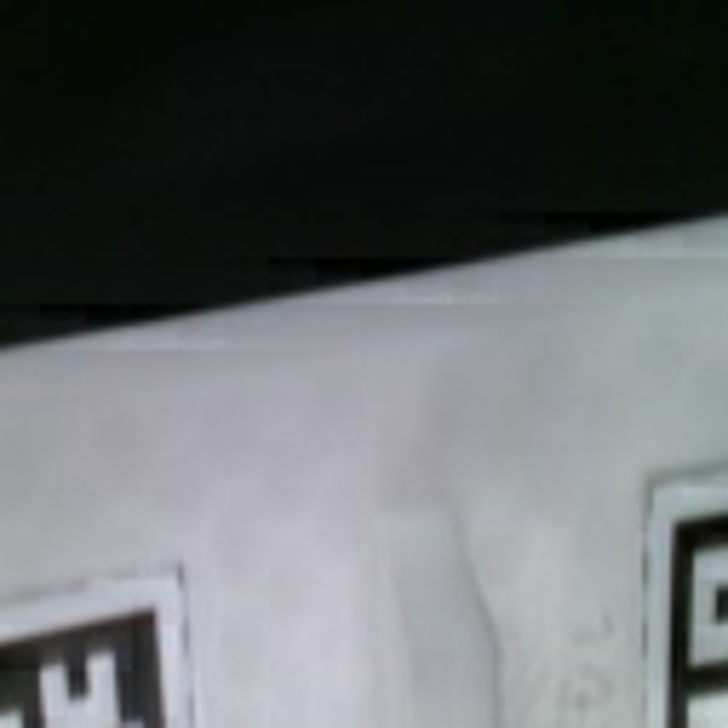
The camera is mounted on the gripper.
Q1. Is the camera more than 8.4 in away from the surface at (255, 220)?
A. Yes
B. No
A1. B

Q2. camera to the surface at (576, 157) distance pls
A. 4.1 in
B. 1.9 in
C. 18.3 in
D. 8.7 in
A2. A

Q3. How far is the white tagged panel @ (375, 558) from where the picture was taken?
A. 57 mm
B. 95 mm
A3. B

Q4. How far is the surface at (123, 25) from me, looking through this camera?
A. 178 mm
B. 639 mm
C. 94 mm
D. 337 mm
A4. C

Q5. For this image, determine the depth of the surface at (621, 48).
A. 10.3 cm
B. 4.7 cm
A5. A

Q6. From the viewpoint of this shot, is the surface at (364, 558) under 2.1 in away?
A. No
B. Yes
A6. A

